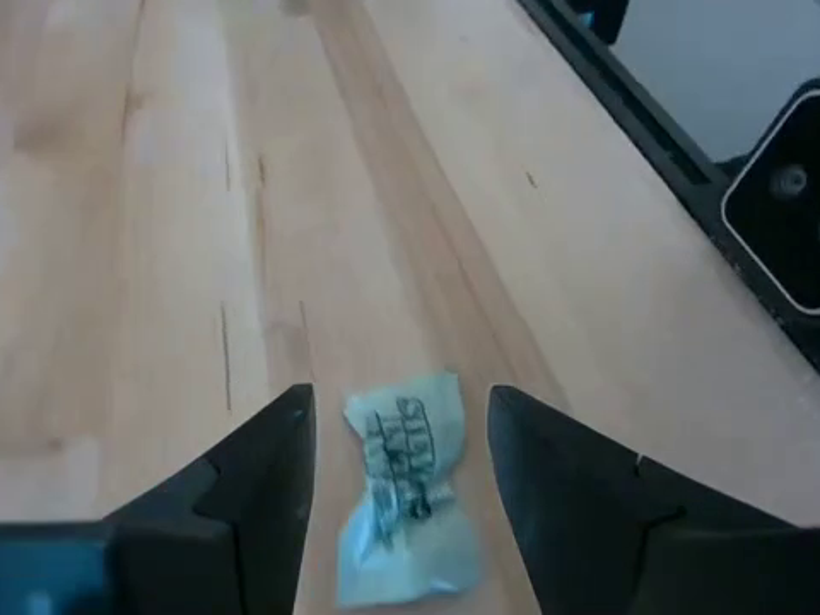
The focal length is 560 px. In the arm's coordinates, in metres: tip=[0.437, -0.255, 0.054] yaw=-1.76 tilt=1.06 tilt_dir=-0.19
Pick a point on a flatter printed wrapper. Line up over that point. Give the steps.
Flatter printed wrapper: pixel (407, 545)
Spot straight below the gripper: (398, 469)
Gap right in the image ≈ 0.000 m
Gap up in the image ≈ -0.017 m
Image right, in the arm's axes = (cos(yaw), sin(yaw)) = (cos(-1.76), sin(-1.76)) = (-0.188, -0.982)
Image up, in the arm's axes = (-sin(yaw), cos(yaw)) = (0.982, -0.188)
Move = gap right * image right + gap up * image up = 0.000 * (-0.188, -0.982) + (-0.017) * (0.982, -0.188) = (-0.017, 0.003) m
Goal = tip + move = (0.437, -0.255) + (-0.017, 0.003) = (0.420, -0.252) m
Length of the move = sqrt((-0.017)^2 + 0.003^2) = 0.017 m
Lined up already (within 0.02 m)? 0.017 < 0.02, so yes
